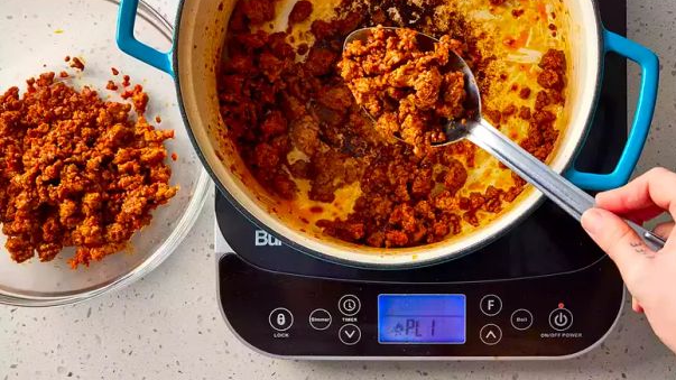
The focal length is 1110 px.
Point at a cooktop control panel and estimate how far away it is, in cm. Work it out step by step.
Position in the image: (417, 314)
Edges: (222, 307), (616, 314)
Size in the image = √((616 − 222)² + (314 − 307)²) = 394 px
True size ≈ 28.5 cm
Depth = focal length × true size / size in the image = 1110 × 28.5 / 394 = 80.3 cm
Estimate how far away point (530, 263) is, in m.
0.799
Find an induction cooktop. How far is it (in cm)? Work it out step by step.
Position in the image: (471, 287)
Edges: (309, 358), (626, 99)
Size in the image = √((626 − 309)² + (358 − 99)²) = 409 px
True size ≈ 29.6 cm
Depth = focal length × true size / size in the image = 1110 × 29.6 / 409 = 80.3 cm
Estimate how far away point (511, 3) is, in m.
0.853
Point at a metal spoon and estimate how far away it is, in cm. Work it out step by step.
Position in the image: (510, 148)
Edges: (358, 29), (658, 249)
Size in the image = √((658 − 358)² + (249 − 29)²) = 372 px
True size ≈ 25.1 cm
Depth = focal length × true size / size in the image = 1110 × 25.1 / 372 = 74.9 cm
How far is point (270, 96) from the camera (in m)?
0.833
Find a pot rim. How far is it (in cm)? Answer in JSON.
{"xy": [400, 262], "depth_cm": 73.4}
